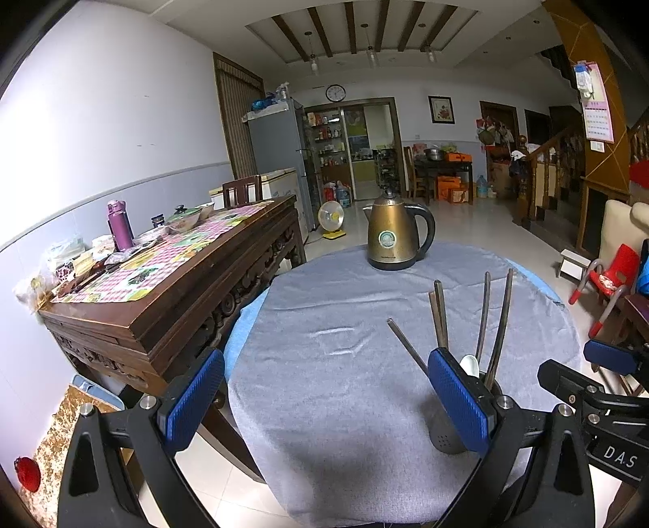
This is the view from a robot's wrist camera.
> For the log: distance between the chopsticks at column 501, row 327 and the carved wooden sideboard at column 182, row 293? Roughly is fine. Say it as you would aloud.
Five hundred seventeen millimetres.
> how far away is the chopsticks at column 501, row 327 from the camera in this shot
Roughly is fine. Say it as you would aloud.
Two hundred thirty-four millimetres.
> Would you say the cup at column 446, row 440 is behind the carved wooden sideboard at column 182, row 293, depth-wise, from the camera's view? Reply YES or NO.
NO.
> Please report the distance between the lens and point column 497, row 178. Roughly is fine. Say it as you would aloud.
Three thousand seven hundred forty-five millimetres.
